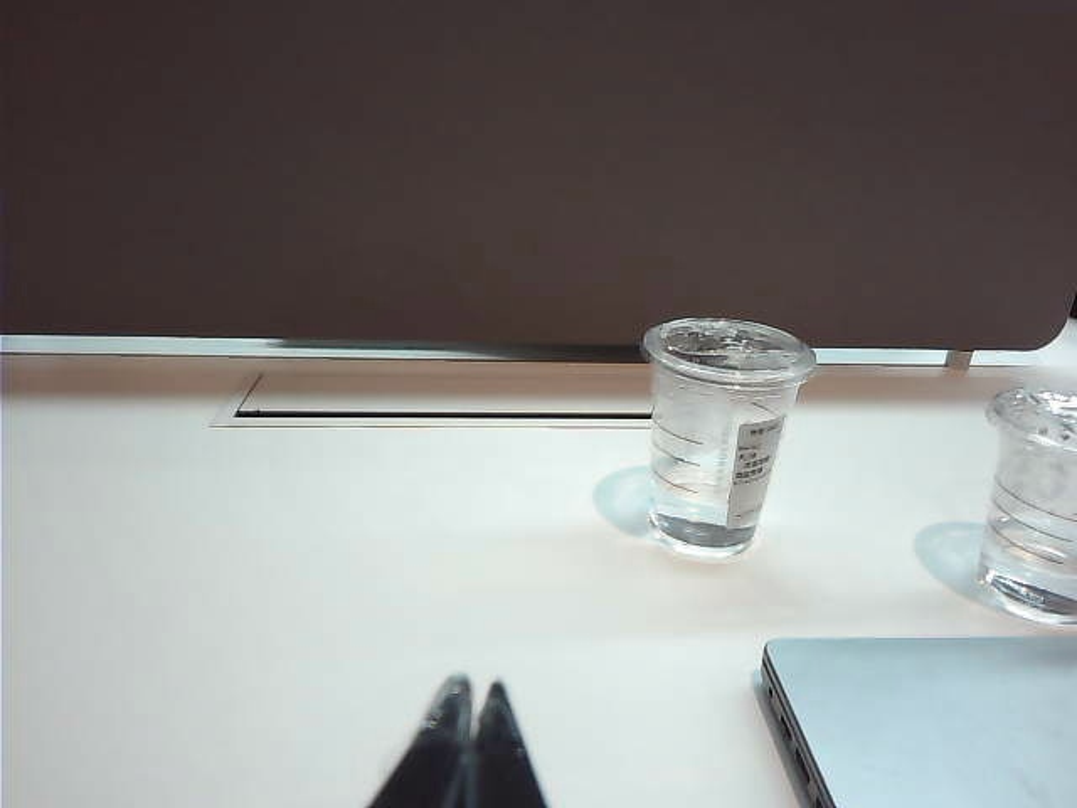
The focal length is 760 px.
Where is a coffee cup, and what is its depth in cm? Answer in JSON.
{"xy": [1035, 507], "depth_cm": 39.7}
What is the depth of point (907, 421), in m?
0.683
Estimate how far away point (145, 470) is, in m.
0.527
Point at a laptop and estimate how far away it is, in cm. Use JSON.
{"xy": [934, 716], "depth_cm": 32.2}
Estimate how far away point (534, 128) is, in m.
0.652
